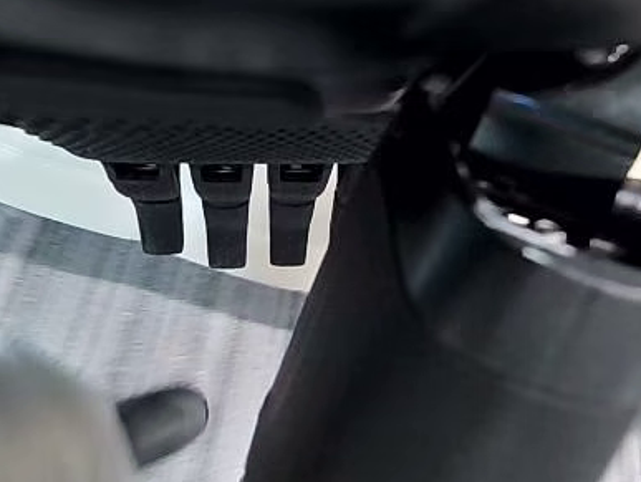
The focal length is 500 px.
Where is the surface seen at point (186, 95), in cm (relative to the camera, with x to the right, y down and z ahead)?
(-1.7, -1.9, 6.2)

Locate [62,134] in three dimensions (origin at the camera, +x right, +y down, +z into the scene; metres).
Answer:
(-0.044, -0.018, 0.081)

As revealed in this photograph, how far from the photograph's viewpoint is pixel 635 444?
0.90m

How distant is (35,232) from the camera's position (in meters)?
0.58

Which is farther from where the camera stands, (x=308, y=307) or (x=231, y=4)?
(x=308, y=307)

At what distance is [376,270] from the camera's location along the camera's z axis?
0.06 meters

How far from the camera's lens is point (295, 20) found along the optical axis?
55 mm

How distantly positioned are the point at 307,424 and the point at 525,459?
0.03m

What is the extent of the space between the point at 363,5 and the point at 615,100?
3.0 cm

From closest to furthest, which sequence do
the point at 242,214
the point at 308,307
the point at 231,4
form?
the point at 231,4 → the point at 308,307 → the point at 242,214

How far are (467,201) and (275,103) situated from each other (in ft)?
0.09

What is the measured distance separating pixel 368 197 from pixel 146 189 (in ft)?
0.32

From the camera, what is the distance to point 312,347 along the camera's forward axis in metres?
0.07

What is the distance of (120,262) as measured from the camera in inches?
23.95

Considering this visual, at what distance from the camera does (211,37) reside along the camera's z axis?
5.6 centimetres

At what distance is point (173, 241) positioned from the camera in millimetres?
173

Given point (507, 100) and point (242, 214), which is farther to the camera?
point (242, 214)

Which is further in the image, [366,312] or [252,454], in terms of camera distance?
[252,454]

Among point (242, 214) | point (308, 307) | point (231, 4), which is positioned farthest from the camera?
point (242, 214)

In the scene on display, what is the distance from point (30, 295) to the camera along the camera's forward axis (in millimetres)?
559

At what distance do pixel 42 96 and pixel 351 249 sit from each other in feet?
0.15

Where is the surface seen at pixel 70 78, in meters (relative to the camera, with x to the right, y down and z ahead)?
(-0.030, -0.020, 0.057)
